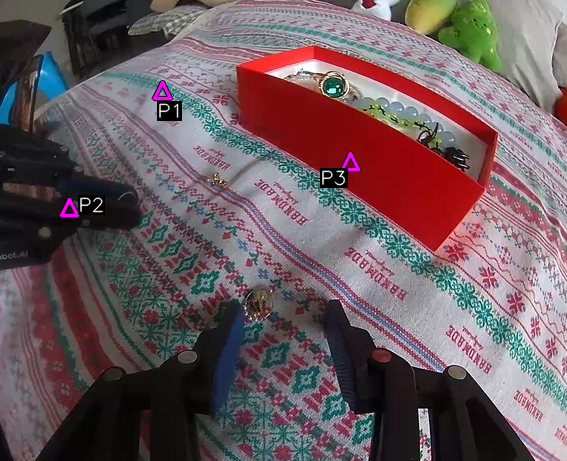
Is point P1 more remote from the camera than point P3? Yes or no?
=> yes
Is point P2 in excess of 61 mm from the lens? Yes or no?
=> yes
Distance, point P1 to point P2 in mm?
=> 171 mm
